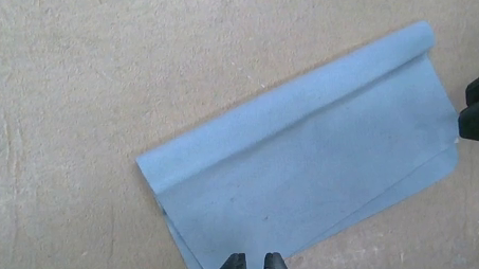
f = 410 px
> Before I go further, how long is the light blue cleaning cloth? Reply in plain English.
13.9 cm, roughly.
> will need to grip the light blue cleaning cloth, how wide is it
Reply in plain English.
It measures about 6.7 cm.
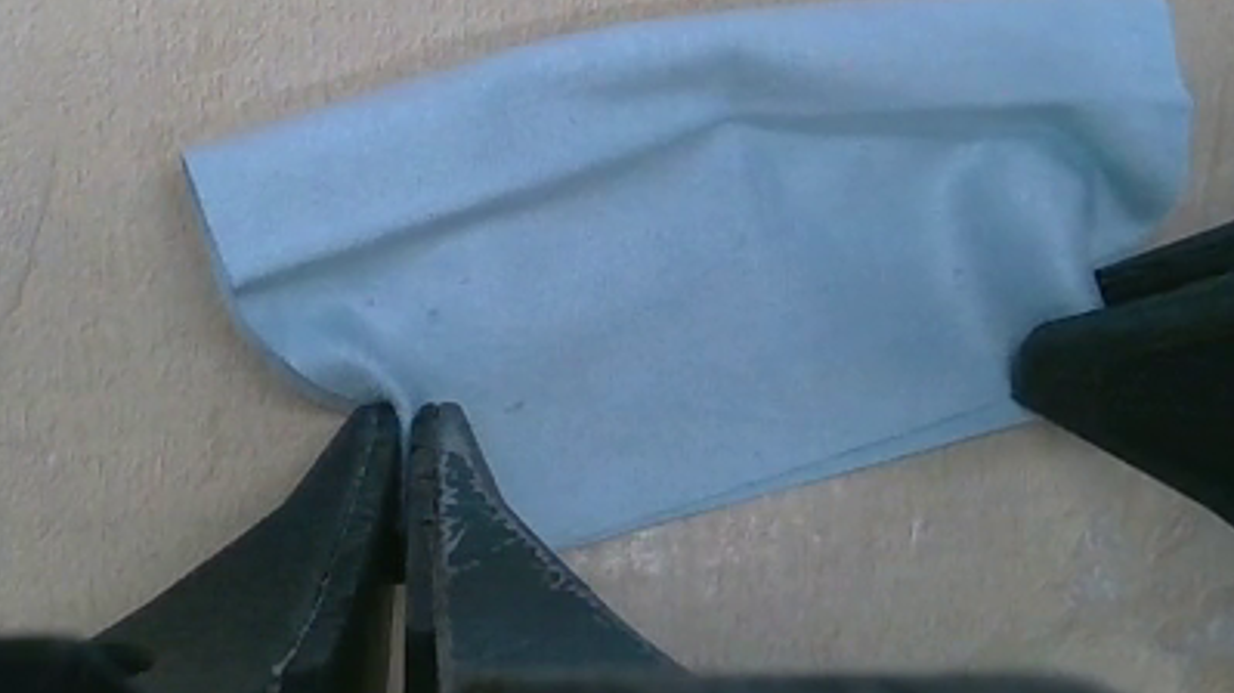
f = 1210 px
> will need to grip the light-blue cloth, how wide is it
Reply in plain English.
It measures about 6.6 cm.
